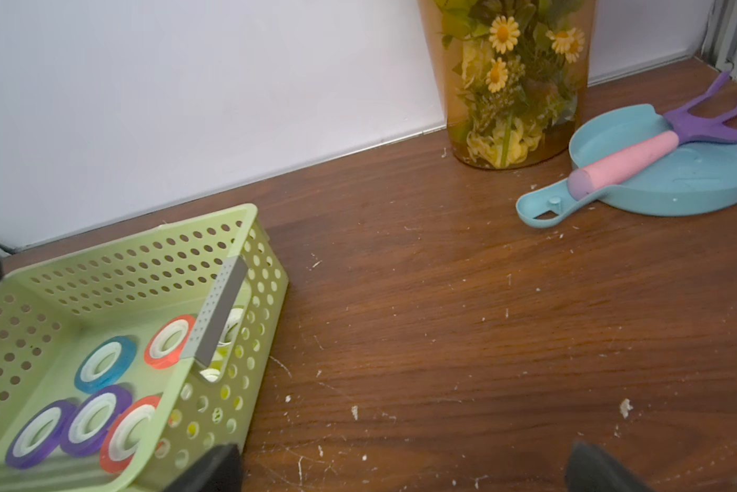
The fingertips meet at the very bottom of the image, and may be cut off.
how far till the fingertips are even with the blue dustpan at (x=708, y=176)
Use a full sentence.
Measured along the approach axis, the fingertips are short of the blue dustpan at (x=708, y=176) by 23.1 centimetres.

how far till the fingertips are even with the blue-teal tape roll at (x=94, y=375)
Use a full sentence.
Measured along the approach axis, the fingertips are short of the blue-teal tape roll at (x=94, y=375) by 20.0 centimetres.

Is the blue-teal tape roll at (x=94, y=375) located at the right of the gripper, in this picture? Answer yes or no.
no

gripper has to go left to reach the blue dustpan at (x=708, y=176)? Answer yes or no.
no

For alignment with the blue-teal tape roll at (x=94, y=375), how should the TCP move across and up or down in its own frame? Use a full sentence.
In the gripper frame, pointing the fingers straight at the blue-teal tape roll at (x=94, y=375) calls for a shift of 29.7 centimetres to the left and 15.6 centimetres down.

